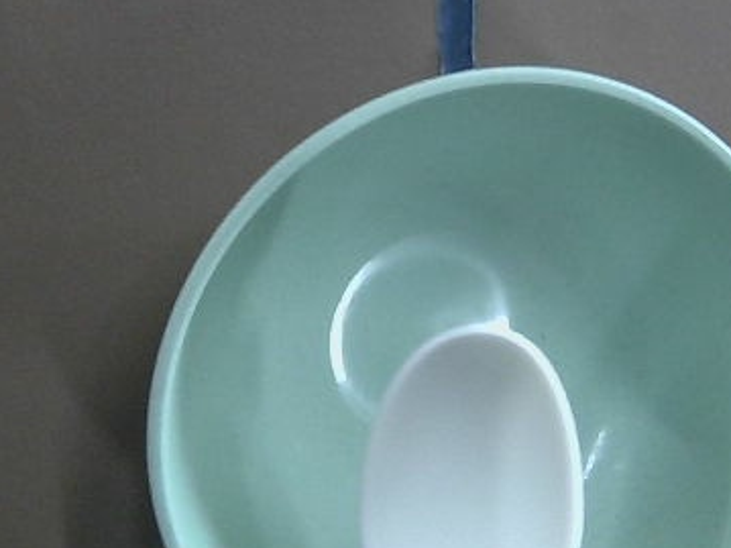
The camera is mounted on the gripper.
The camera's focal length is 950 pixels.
Determine whether the surface at x=410, y=532 or the surface at x=681, y=424 is closer to the camera.
Answer: surface at x=410, y=532
Camera-wise, the surface at x=514, y=361 or the surface at x=636, y=186, which is closer?
Answer: surface at x=514, y=361
Camera-to-surface at x=257, y=253 range in m? Number only.
Answer: 0.191
Give the 3D distance separating the surface at x=514, y=361 and the surface at x=257, y=253. In m, please. Number only.
Answer: 0.060
Find the distance between the surface at x=514, y=125 and the camera. In m, please. Number only.
Answer: 0.195
